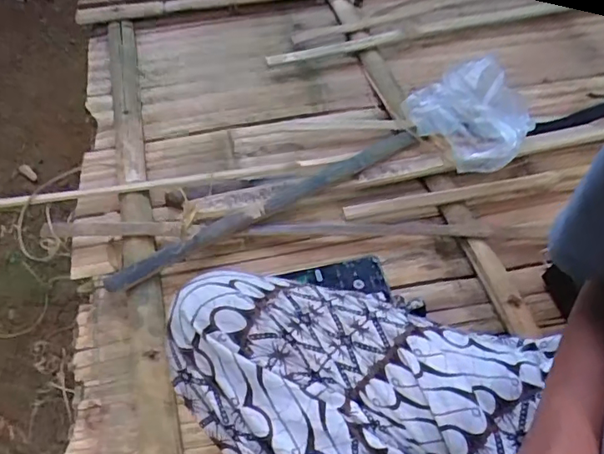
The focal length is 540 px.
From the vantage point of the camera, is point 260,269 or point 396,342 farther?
point 260,269

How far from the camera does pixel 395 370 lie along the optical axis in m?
0.482

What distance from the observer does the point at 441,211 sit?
76.6 centimetres

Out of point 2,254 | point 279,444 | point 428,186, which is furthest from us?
point 2,254

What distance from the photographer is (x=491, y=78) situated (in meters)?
0.808

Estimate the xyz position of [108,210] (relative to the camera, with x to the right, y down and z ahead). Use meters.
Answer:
(-0.286, -0.024, 0.792)

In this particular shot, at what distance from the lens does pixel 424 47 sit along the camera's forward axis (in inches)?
37.41

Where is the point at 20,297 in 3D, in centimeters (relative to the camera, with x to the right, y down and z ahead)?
(-62.9, 15.7, 119.8)

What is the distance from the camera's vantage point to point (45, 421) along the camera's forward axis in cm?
105.6

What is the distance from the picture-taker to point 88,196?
2.590 ft

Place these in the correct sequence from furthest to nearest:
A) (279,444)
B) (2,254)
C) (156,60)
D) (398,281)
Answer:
(2,254) → (156,60) → (398,281) → (279,444)

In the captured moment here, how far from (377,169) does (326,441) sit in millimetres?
435

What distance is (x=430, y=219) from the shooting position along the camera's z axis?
29.97 inches

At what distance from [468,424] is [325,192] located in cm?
38.8

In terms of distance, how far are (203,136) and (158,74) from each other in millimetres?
209

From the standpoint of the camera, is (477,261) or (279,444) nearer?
(279,444)

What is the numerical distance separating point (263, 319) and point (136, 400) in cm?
23.0

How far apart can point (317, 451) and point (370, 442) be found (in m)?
0.047

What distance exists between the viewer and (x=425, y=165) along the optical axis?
79.1 centimetres

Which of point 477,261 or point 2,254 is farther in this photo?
point 2,254

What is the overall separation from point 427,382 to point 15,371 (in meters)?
0.960

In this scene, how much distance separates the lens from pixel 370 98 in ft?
2.984

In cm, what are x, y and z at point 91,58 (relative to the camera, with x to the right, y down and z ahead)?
(-40.0, -32.0, 101.9)
